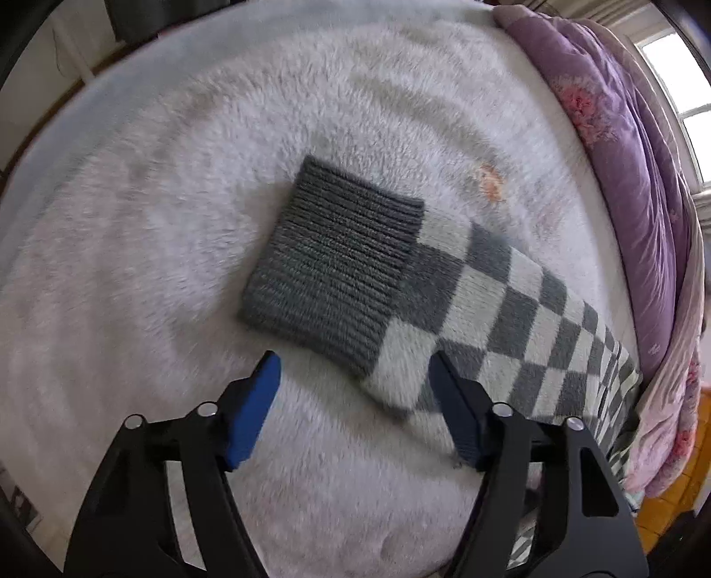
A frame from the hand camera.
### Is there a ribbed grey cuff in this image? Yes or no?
yes

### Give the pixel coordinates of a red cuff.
I'd need a view that shows the red cuff, and this one doesn't.

